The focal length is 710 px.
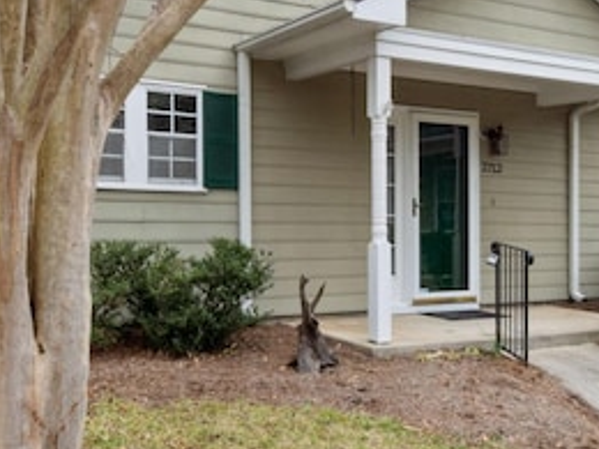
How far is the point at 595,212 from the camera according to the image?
957 centimetres

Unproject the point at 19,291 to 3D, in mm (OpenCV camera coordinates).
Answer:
(-903, 217, 2234)

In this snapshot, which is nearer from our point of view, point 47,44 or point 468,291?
point 47,44

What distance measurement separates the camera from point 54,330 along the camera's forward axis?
2.43 m

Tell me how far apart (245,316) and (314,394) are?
4.18 feet

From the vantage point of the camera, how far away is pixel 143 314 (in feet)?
19.0

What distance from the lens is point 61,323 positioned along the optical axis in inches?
96.1

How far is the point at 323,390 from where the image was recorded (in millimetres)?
5065

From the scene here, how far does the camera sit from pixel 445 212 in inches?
328

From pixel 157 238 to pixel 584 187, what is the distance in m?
5.52

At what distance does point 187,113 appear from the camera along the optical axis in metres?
6.86

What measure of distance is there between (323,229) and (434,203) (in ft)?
4.66

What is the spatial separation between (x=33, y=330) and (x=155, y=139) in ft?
14.8

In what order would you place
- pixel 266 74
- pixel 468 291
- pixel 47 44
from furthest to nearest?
pixel 468 291, pixel 266 74, pixel 47 44

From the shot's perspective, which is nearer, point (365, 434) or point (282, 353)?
point (365, 434)

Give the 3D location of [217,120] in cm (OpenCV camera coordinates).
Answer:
(-81, -102, 691)

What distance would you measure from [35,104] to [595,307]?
8.36m

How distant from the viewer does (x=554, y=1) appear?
7.12 meters

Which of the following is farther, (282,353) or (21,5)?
(282,353)

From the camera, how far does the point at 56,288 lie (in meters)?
2.43

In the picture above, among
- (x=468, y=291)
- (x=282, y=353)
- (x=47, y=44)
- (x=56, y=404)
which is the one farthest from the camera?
(x=468, y=291)

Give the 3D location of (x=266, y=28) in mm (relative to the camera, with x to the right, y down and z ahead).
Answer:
(-353, -2027, 7248)

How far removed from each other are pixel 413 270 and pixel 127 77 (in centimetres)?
583
